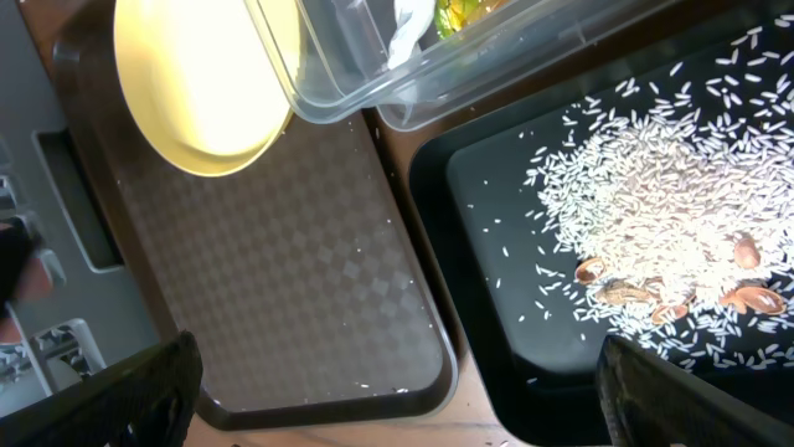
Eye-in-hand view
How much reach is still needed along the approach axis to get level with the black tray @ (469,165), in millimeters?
166

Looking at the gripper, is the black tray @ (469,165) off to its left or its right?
right

